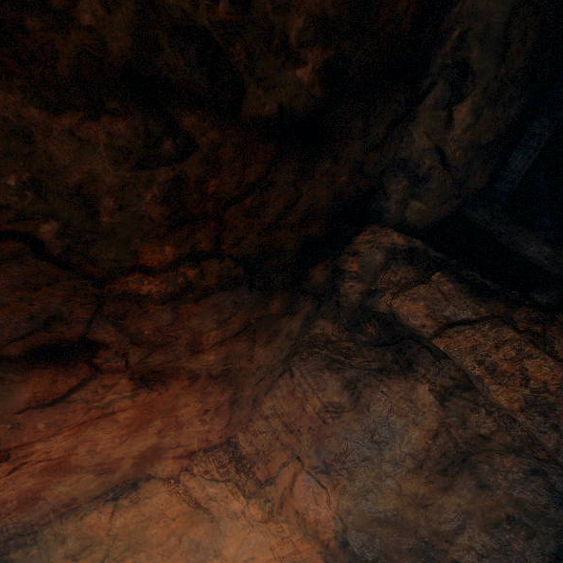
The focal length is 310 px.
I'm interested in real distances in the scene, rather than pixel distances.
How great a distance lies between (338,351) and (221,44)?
474 cm

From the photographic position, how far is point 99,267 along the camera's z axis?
2.89 m

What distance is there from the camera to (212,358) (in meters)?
4.74

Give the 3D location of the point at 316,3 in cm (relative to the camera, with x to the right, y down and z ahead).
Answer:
(27, -211, 234)

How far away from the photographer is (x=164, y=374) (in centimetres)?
451

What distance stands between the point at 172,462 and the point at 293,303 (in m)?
4.74

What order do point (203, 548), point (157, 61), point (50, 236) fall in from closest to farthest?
point (157, 61) < point (50, 236) < point (203, 548)

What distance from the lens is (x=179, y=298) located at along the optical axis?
3.61 m

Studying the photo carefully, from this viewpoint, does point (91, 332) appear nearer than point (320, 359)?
Yes

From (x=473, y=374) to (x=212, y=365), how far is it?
12.0 ft

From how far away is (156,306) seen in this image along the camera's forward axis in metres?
3.53

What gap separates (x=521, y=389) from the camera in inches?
130

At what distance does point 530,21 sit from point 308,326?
15.4ft

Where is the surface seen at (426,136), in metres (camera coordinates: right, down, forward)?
(1.74, -1.75, 3.75)

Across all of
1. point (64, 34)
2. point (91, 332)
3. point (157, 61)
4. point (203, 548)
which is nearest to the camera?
point (64, 34)

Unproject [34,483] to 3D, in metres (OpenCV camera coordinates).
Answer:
(-4.23, 3.45, 5.08)

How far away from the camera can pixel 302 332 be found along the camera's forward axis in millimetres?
5776

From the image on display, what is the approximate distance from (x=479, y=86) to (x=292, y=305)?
3.60m

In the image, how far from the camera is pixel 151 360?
4.06m

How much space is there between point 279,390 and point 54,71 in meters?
6.27

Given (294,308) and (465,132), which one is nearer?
(465,132)

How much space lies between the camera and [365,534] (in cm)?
594

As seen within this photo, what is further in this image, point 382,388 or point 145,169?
point 382,388
